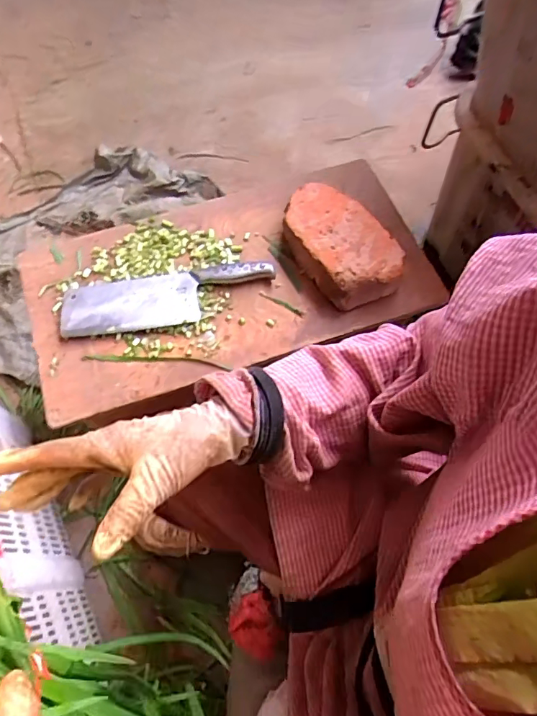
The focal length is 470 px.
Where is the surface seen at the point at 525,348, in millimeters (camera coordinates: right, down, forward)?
(135, -5, 247)

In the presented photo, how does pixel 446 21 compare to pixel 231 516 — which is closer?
pixel 231 516

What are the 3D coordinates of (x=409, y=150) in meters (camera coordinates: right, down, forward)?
(0.380, -0.561, 1.265)

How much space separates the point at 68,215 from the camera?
3.738 ft

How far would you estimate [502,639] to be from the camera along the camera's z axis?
205 millimetres

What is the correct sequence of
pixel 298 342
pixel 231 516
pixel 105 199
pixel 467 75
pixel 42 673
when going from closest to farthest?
pixel 42 673 < pixel 231 516 < pixel 298 342 < pixel 105 199 < pixel 467 75

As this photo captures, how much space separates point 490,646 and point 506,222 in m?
0.761

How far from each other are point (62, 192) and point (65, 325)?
67.4 cm

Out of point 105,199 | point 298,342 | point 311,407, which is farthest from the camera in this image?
point 105,199

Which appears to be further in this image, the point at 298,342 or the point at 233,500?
the point at 298,342

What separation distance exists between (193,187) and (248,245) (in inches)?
21.32

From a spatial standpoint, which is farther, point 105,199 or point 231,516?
point 105,199

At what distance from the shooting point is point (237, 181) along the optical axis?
4.196 ft

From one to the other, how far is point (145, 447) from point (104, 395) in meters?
0.349

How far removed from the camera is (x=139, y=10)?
1.773 m

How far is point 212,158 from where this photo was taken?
124.6cm

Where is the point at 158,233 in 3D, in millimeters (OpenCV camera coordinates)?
(-175, -198, 744)

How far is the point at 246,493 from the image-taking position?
0.456 m

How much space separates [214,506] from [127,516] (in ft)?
0.571

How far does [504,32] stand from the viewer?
1.919 feet

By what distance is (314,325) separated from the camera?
0.675 m

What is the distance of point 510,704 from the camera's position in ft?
0.660

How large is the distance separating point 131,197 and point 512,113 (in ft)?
2.770
